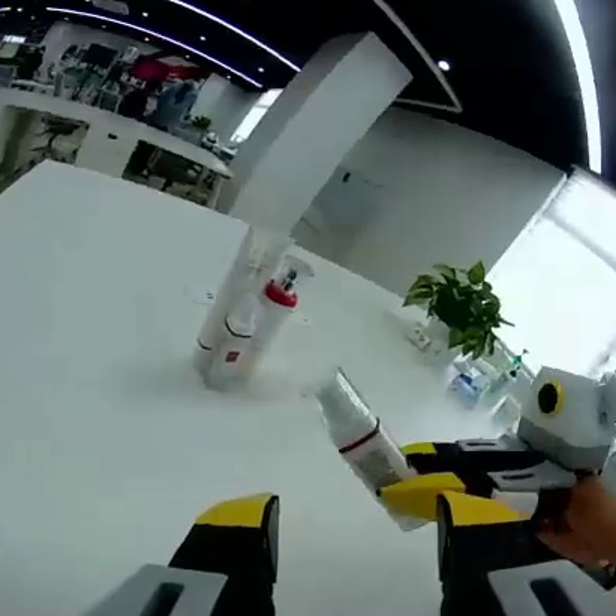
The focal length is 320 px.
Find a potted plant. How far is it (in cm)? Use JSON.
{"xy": [456, 297], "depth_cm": 99.7}
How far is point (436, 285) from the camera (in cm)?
112.4
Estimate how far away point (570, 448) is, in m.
0.17
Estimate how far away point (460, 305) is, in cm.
102.1
